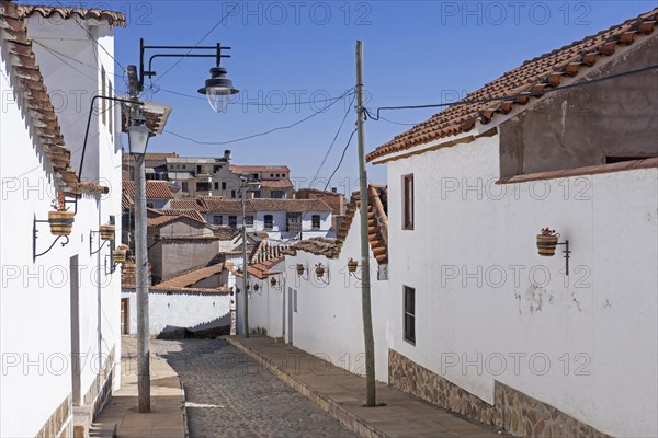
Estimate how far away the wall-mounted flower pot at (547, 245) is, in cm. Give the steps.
Edge pixels: (547, 234), (547, 256)
Actual size: about 24.1 cm
Apparent size = 256 - 234 = 22 px
Focal length: about 770 px
Depth = focal length * actual size / apparent size = 770 * 24.1 / 22 = 843.5 cm
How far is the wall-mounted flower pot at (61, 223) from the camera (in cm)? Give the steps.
Edge pixels: (48, 221), (74, 221)
Actual size: about 25.7 cm
Apparent size = 74 - 48 = 26 px
Depth = focal length * actual size / apparent size = 770 * 25.7 / 26 = 761.1 cm
